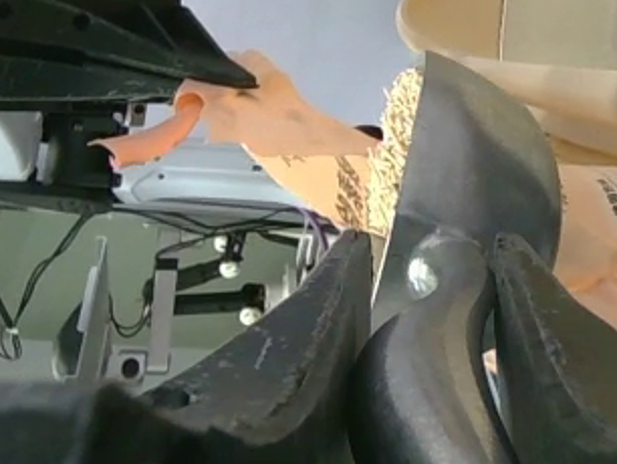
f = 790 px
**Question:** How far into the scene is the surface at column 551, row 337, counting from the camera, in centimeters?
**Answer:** 9.2

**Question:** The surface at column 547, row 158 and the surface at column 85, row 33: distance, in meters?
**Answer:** 0.270

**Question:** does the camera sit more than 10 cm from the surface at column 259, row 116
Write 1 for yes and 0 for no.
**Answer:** 1

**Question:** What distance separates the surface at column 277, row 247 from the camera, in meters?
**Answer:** 1.900

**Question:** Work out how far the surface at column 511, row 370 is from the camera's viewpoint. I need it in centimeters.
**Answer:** 10.6

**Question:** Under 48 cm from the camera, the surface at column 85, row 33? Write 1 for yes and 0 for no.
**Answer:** 1

